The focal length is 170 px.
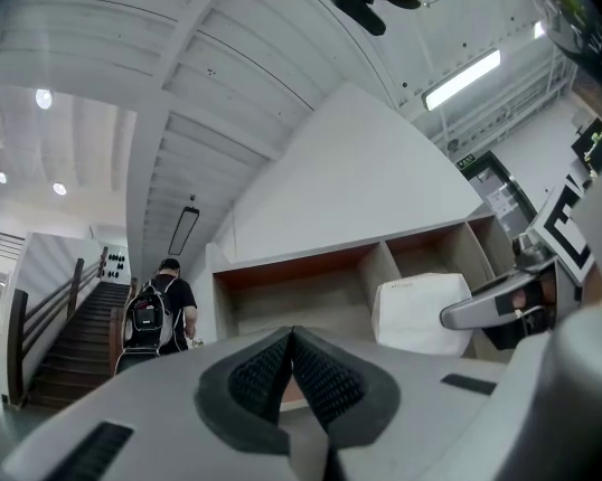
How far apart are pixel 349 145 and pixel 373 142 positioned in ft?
0.55

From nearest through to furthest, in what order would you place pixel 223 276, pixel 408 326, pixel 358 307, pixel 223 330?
pixel 408 326 < pixel 223 330 < pixel 223 276 < pixel 358 307

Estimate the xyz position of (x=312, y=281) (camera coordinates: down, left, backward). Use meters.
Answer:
(0.096, -0.028, -0.390)

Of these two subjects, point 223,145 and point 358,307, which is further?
point 223,145

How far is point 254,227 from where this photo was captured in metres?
1.67

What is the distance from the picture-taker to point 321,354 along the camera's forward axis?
7.4 cm

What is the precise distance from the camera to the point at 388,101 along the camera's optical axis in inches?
55.38

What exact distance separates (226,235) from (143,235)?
1522 millimetres

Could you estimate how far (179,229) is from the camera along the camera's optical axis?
5.906 ft

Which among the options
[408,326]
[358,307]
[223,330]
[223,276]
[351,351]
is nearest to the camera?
[351,351]

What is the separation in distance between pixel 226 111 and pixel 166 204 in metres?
1.43

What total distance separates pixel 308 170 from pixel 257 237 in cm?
77.3

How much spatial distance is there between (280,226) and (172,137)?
136.0 centimetres

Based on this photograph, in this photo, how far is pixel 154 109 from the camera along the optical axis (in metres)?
0.82

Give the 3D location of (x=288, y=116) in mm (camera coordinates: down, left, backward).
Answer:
(-1180, 103, -1407)

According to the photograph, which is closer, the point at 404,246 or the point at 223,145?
the point at 404,246

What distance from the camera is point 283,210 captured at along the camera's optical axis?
140.4cm

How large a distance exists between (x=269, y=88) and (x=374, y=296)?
5.492 feet

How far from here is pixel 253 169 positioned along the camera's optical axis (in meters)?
1.84

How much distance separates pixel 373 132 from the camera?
94.5cm

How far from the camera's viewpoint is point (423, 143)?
72.3cm

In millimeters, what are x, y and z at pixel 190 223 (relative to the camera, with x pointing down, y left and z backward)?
(-216, 1305, -1767)
